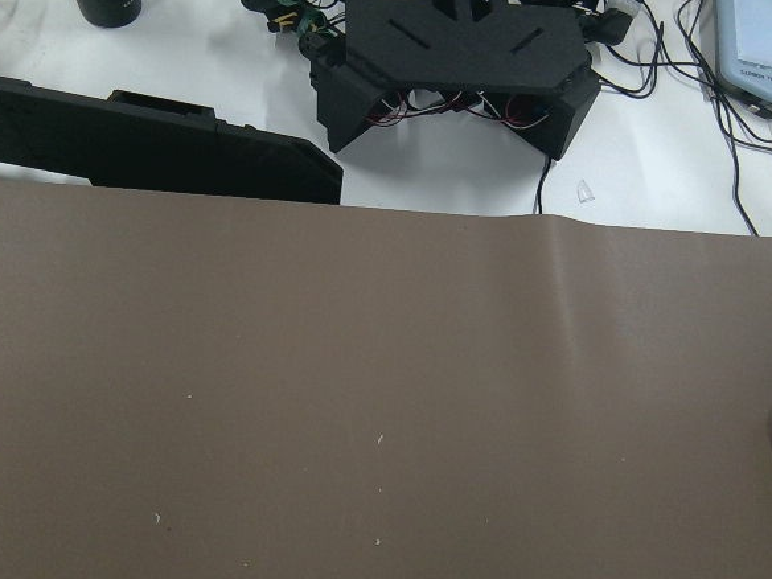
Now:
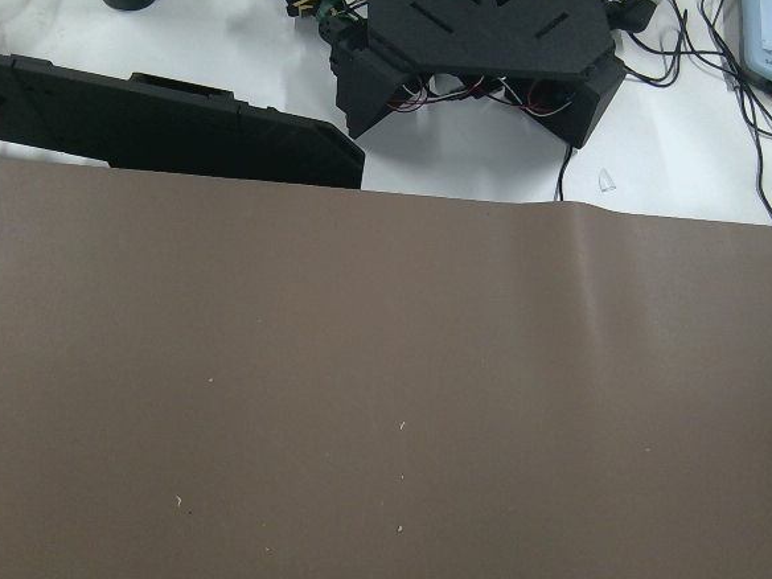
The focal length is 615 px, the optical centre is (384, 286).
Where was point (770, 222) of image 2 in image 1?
[746, 232]
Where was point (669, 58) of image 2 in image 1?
[646, 70]
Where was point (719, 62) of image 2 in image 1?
[696, 73]
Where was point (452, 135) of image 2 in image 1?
[432, 148]
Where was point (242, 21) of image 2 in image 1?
[223, 37]
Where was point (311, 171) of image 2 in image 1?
[290, 187]
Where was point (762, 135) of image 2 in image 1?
[738, 145]
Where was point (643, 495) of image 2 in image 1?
[619, 504]
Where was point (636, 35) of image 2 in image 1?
[613, 47]
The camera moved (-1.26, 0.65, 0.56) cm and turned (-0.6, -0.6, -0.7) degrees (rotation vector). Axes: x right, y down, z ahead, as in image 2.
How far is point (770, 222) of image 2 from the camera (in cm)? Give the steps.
Same point in image 1: (746, 232)
Lens distortion: small
Without the rotation = (746, 232) rotated by (0.6, 0.6, 0.7) degrees = (756, 230)
Parallax in x = 756 - 770 = -14 px
Pixels from centre = 756 - 384 = 372 px
Depth = (focal length · move right - pixels from centre · move ahead) / parallax = (615 · (-1.26) - 372 · 0.56) / (-14) = (-774.9 - 208.32) / (-14) = -983.22 / (-14) = 70.2 cm
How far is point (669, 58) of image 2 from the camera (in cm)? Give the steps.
Same point in image 1: (646, 70)
Lens distortion: small
Without the rotation = (646, 70) rotated by (0.6, 0.6, 0.7) degrees = (657, 65)
Parallax in x = 657 - 669 = -12 px
Pixels from centre = 657 - 384 = 273 px
Depth = (focal length · move right - pixels from centre · move ahead) / parallax = (615 · (-1.26) - 273 · 0.56) / (-12) = (-774.9 - 152.88) / (-12) = -927.78 / (-12) = 77.3 cm
